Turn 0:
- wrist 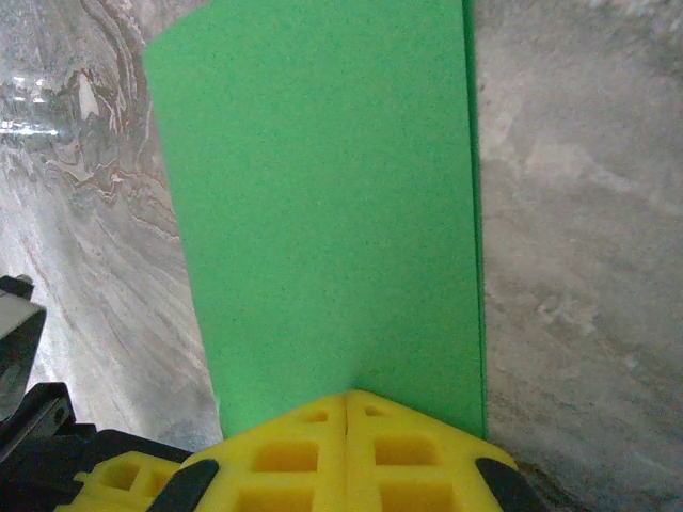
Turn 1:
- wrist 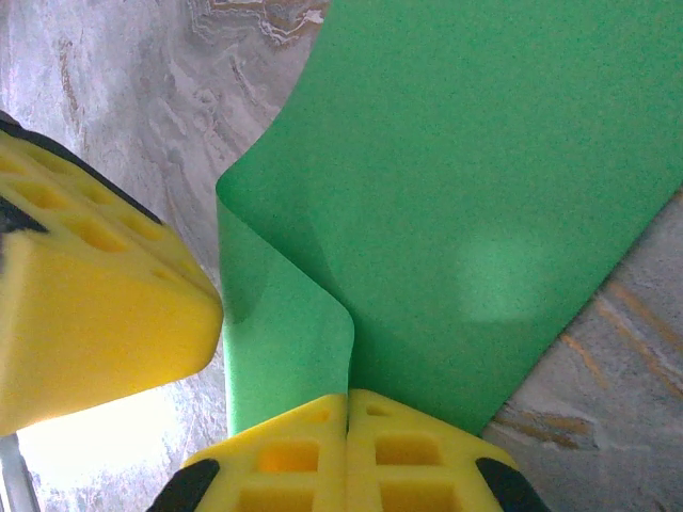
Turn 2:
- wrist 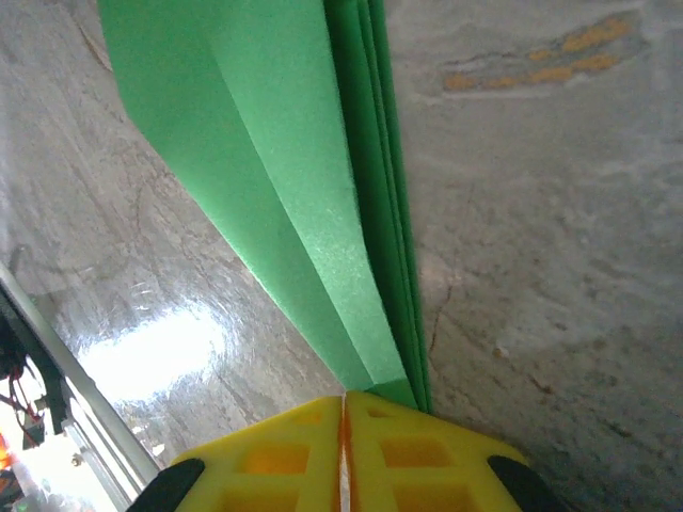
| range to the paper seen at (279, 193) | 0.092 meters. |
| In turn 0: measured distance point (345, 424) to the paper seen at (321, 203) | 0.043 meters. |
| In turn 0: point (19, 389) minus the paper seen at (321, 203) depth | 0.043 meters. |
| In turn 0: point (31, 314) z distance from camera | 0.113 meters. |
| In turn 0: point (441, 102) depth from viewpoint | 0.064 meters. |
